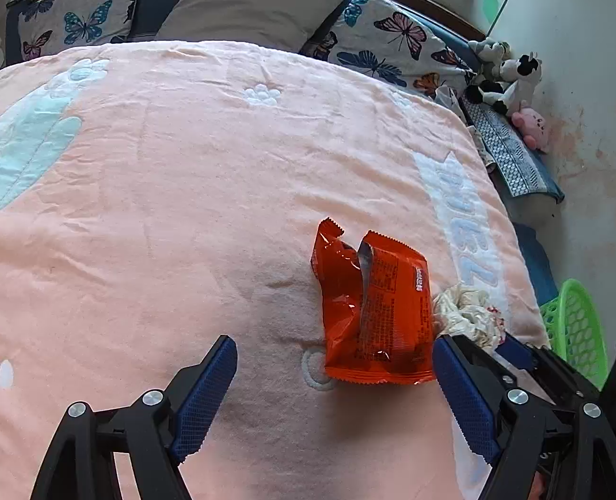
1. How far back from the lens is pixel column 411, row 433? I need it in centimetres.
16.3 cm
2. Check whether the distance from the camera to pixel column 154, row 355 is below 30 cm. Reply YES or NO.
YES
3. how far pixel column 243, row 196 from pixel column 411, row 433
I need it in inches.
8.3 in
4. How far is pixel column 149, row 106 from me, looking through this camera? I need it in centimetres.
23.5 cm
